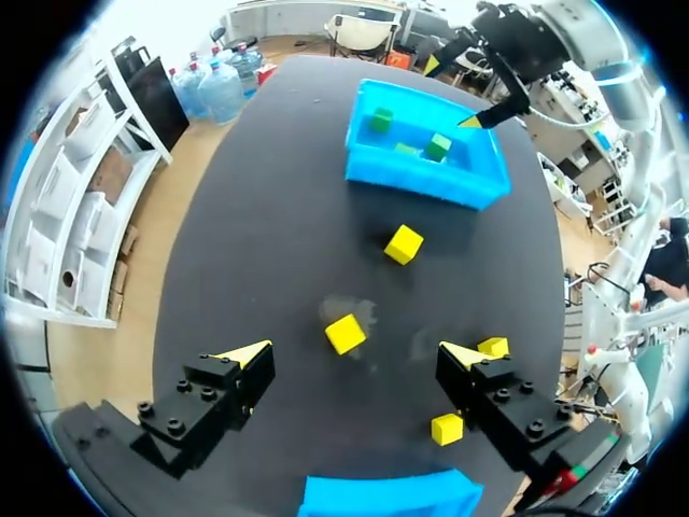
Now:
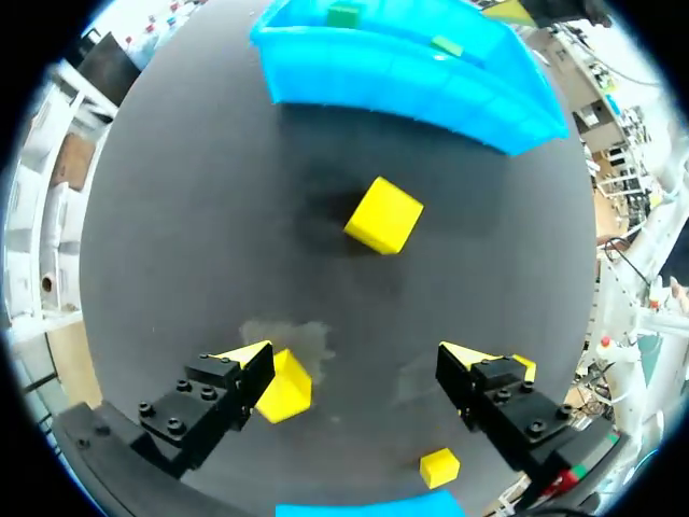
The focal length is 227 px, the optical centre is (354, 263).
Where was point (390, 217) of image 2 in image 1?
[406, 244]
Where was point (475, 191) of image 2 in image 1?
[455, 233]
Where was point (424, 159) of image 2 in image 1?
[425, 217]
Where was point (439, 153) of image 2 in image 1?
[434, 213]
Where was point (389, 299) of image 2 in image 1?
[406, 290]
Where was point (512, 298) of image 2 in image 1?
[484, 298]
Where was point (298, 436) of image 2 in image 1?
[345, 386]
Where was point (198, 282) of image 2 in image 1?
[296, 273]
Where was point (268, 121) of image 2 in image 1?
[341, 189]
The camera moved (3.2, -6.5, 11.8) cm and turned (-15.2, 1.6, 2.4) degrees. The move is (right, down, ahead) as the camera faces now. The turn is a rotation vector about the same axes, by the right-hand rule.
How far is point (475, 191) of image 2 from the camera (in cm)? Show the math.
In image 1: (455, 233)
Lens distortion: too large to triangulate
Depth by eye ≈ 15.8 cm
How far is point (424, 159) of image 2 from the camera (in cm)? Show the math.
In image 1: (425, 217)
Lens distortion: too large to triangulate
Depth by eye ≈ 15.1 cm
